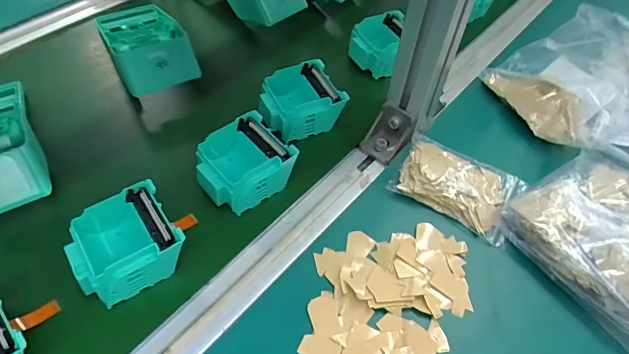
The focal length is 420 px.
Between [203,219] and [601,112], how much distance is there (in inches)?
16.17

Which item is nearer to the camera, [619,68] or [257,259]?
[257,259]

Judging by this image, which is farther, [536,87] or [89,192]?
[536,87]

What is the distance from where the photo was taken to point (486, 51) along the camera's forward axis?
54.0 centimetres

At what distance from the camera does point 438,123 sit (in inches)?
19.15

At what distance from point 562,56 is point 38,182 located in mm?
563

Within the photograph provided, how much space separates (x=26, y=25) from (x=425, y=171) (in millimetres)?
527

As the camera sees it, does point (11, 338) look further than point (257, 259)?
No

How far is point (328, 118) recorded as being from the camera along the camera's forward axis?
0.441m

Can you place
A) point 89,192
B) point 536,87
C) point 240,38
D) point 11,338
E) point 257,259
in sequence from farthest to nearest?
point 240,38
point 536,87
point 89,192
point 257,259
point 11,338

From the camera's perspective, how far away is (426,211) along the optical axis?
0.393 meters

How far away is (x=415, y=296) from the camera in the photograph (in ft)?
1.110

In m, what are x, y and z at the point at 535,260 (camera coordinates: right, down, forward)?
(0.188, 0.071, 0.359)

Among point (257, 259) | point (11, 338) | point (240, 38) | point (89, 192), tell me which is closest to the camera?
point (11, 338)

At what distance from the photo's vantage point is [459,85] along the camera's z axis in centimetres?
50.8

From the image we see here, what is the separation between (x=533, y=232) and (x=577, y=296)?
0.193 feet

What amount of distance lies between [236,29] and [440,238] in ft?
1.320

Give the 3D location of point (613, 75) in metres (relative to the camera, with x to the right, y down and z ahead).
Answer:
(0.330, -0.112, 0.466)

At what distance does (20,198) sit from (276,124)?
0.236 metres

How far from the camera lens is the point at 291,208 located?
39.2 centimetres

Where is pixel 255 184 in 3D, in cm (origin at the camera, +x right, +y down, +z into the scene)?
(-5.2, 0.7, 37.4)

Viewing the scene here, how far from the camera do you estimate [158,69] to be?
0.449 meters

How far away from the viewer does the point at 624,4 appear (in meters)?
0.803
